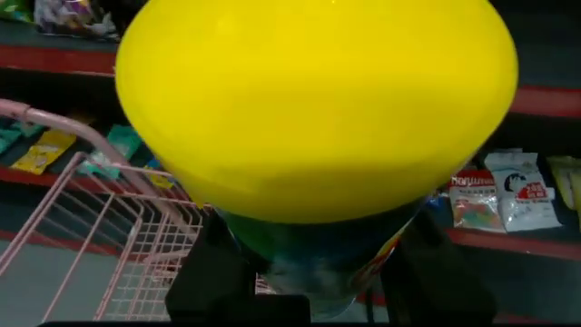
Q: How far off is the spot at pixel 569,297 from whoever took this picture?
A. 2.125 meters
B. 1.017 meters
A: B
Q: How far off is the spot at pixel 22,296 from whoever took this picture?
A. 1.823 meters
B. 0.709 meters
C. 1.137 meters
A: C
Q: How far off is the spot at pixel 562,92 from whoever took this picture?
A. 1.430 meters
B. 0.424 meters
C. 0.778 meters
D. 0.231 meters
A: B
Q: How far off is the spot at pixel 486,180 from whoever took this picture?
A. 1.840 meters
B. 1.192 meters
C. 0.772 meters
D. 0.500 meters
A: C
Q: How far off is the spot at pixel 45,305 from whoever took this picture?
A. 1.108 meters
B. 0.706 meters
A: A
